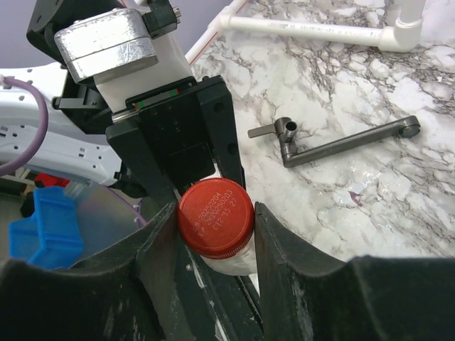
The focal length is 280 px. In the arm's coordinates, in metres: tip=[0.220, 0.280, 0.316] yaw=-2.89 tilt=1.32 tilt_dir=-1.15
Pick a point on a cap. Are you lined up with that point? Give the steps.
Cap: at (217, 217)
Spot straight below the gripper: (218, 209)
Error right in the picture ≈ 0.006 m
Error up in the picture ≈ -0.008 m
Picture right, in the arm's axes = (cos(yaw), sin(yaw)) = (cos(-2.89), sin(-2.89)) = (-0.969, -0.249)
Picture up, in the arm's axes = (-sin(yaw), cos(yaw)) = (0.249, -0.969)
Move = error right × picture right + error up × picture up = 0.006 × (-0.969, -0.249) + (-0.008) × (0.249, -0.969) = (-0.008, 0.006) m
New position = tip + move = (0.220, 0.280) + (-0.008, 0.006) = (0.212, 0.286) m
Length of the move = √((-0.008)² + 0.006²) = 0.010 m
Lined up (within 0.02 m)? 0.010 < 0.02, so yes
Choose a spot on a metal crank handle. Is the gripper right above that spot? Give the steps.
Metal crank handle: at (341, 142)
Spot straight below the gripper: (218, 209)
Error right in the picture ≈ 0.022 m
Error up in the picture ≈ 0.158 m
Picture right, in the arm's axes = (cos(yaw), sin(yaw)) = (cos(-2.89), sin(-2.89)) = (-0.969, -0.249)
Picture up, in the arm's axes = (-sin(yaw), cos(yaw)) = (0.249, -0.969)
Move = error right × picture right + error up × picture up = 0.022 × (-0.969, -0.249) + 0.158 × (0.249, -0.969) = (0.018, -0.159) m
New position = tip + move = (0.220, 0.280) + (0.018, -0.159) = (0.238, 0.121) m
Length of the move = √(0.018² + (-0.159)²) = 0.160 m
Lined up (within 0.02 m)? 0.160 ≥ 0.02, so no
